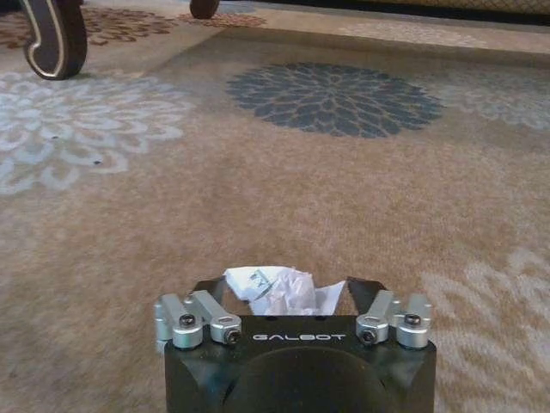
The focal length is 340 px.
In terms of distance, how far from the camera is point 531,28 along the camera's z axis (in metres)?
1.325

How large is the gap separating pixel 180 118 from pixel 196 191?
0.627ft

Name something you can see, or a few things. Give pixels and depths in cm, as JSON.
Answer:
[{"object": "curved table leg", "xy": [53, 38], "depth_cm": 55.9}, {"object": "napkin", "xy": [275, 291], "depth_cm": 21.9}]

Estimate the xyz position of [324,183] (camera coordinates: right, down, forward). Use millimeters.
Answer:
(59, -27, 374)

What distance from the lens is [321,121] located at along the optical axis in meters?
0.509

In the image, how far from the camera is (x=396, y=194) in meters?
0.363

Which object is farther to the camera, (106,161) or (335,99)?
(335,99)

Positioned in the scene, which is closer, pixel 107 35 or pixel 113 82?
pixel 113 82

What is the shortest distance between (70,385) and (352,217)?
0.845 ft

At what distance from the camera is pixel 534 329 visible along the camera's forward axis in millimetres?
237

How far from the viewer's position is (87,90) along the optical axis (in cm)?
56.5

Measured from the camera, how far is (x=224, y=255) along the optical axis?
0.281m

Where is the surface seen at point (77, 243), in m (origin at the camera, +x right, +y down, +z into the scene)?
(-0.164, 0.030, 0.283)

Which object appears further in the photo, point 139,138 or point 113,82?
point 113,82

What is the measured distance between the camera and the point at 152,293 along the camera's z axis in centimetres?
24.7

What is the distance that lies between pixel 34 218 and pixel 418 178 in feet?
1.317

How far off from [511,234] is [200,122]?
0.400 metres

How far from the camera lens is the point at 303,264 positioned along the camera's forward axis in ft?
0.912
